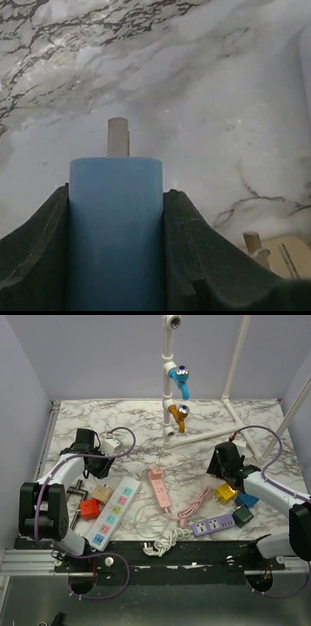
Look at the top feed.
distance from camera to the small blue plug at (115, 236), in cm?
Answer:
Maybe 11.7 cm.
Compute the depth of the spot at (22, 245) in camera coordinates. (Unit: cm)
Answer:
Roughly 9.4 cm from the viewpoint.
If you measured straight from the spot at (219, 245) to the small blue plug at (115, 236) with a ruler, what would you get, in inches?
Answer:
It comes to 1.3 in.
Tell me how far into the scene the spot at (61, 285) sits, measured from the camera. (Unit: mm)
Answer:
The camera is 94 mm from the spot at (61, 285).
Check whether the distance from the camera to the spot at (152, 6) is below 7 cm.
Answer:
no
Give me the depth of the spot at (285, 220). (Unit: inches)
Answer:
Roughly 7.9 in from the viewpoint.
